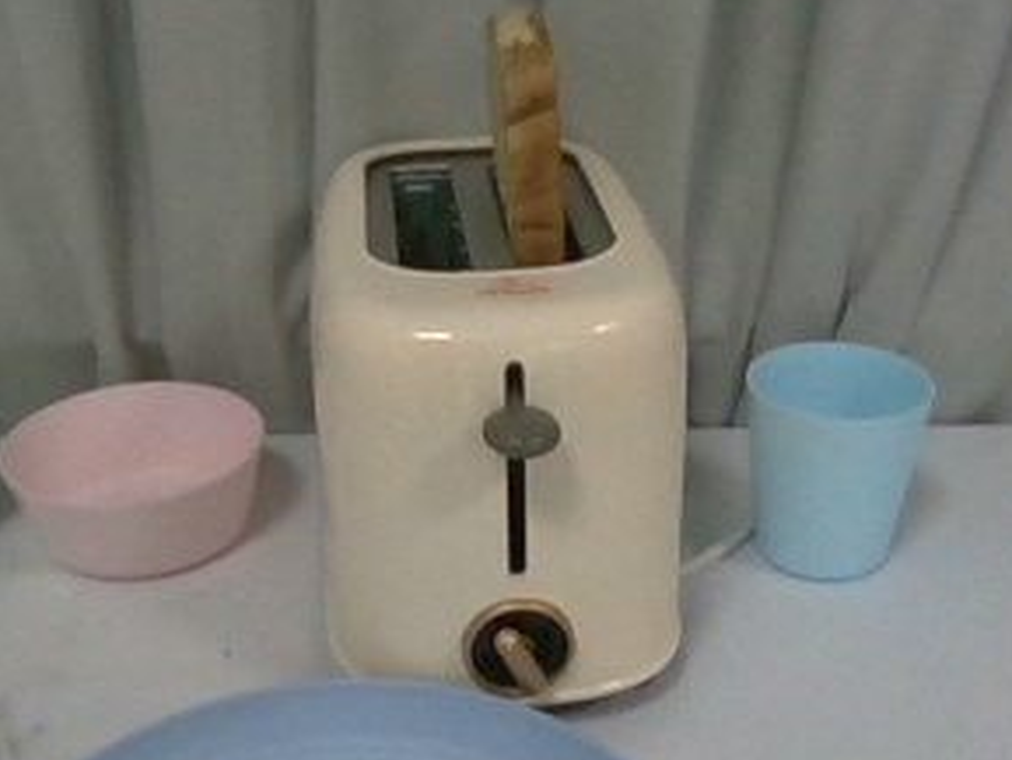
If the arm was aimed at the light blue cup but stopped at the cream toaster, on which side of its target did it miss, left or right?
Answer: left
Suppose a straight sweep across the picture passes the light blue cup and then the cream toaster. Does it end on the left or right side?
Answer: left
